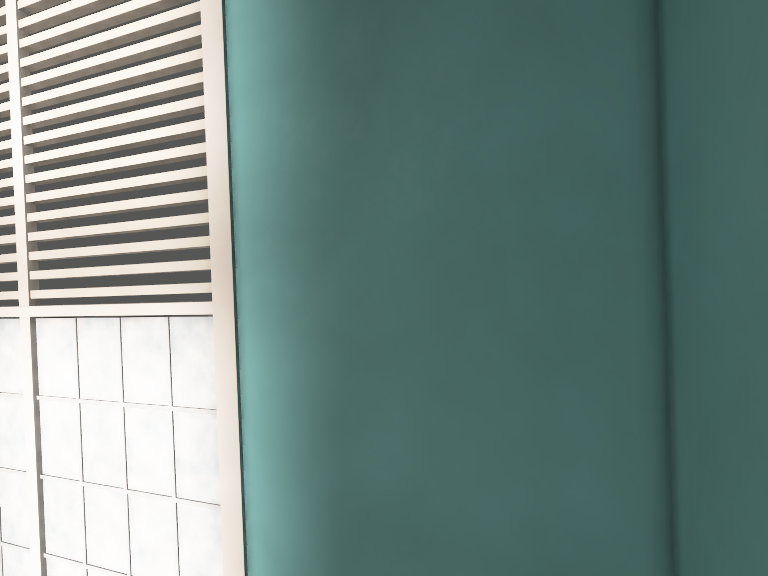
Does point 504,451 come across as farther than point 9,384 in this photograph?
No

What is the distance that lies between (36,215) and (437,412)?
1209 millimetres

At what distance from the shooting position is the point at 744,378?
42.4 centimetres

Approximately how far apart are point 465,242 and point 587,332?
256 millimetres

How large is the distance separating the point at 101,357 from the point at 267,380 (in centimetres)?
52.5

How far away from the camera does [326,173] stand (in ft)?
2.84

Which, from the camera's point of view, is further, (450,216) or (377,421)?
(377,421)

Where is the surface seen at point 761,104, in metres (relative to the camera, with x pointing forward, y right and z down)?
(0.376, 0.334, -0.162)

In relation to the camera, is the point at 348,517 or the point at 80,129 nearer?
the point at 348,517

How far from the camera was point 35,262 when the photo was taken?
120.8cm

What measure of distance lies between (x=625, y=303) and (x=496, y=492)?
399 millimetres

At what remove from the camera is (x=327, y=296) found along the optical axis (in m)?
0.87

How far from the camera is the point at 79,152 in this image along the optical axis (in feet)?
3.66

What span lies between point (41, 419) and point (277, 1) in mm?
1263

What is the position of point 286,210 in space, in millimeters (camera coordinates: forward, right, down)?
(899, -206, -164)

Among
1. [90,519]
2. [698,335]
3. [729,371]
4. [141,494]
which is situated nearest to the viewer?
[729,371]

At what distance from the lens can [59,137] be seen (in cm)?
114.4

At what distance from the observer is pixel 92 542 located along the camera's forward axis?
1142mm

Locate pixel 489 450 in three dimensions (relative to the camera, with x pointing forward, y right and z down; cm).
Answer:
(76.8, 19.0, 29.3)

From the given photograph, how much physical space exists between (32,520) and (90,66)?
1.26 meters

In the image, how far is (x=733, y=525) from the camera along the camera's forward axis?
45.9 centimetres

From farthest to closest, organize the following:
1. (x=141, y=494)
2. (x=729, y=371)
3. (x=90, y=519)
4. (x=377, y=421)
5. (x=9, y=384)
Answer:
(x=9, y=384) > (x=90, y=519) > (x=141, y=494) > (x=377, y=421) > (x=729, y=371)

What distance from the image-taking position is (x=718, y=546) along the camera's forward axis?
0.50 meters
